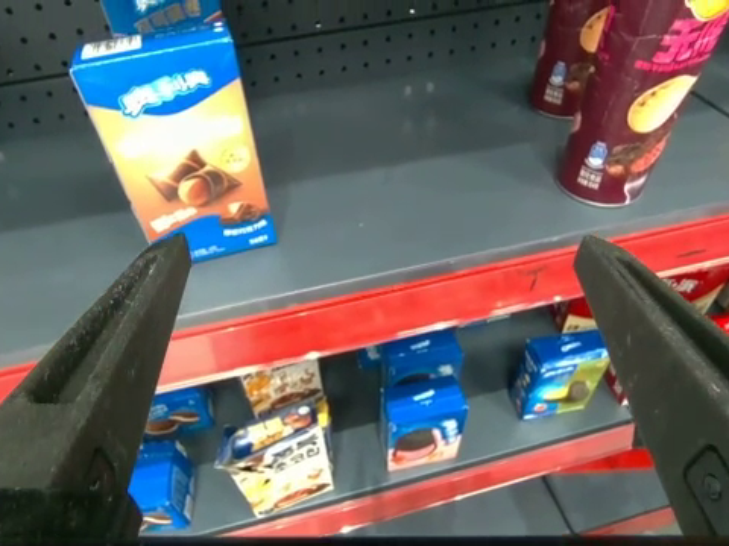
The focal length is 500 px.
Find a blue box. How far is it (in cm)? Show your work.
Pixel: (169, 137)
Opposite edges: (110, 160), (250, 129)
Span in pixels = sqrt((250 - 110)**2 + (160 - 129)**2) = 143 px
Physical span ~ 8.4 cm
Depth = focal length * physical span / span in pixels = 500 * 8.4 / 143 = 29.4 cm
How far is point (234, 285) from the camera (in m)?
0.34
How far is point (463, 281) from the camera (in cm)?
35.2
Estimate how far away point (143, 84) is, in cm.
26.5
